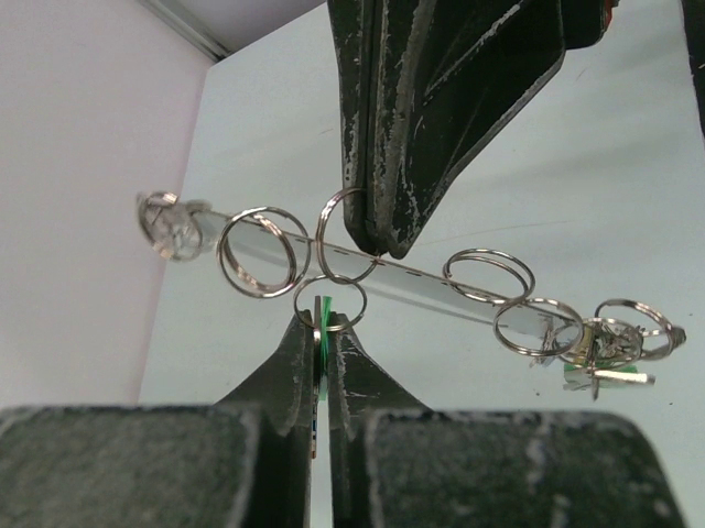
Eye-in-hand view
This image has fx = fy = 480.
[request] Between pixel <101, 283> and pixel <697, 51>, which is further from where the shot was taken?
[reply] pixel <101, 283>
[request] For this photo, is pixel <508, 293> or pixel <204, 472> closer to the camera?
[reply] pixel <204, 472>
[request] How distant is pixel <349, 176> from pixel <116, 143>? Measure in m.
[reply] 0.730
